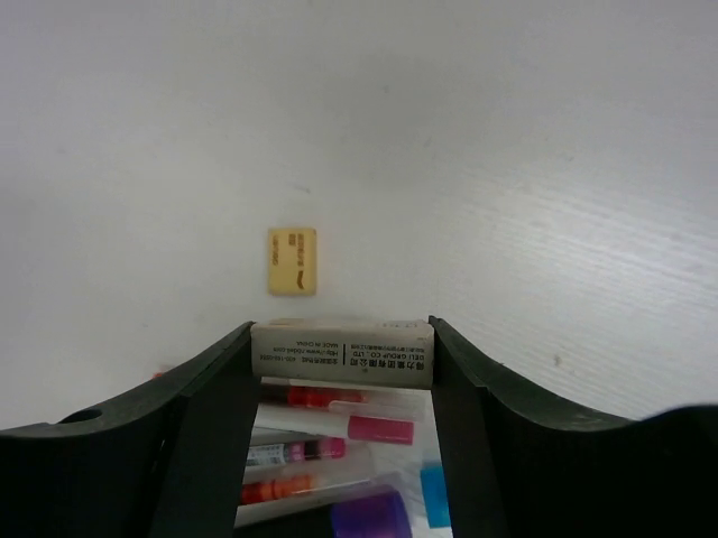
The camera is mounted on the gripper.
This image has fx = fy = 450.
To grasp the beige eraser, what opening width is needed in mm?
Answer:
about 22 millimeters
How long is the beige eraser, as best you can tell in mm?
Answer:
about 32 millimeters
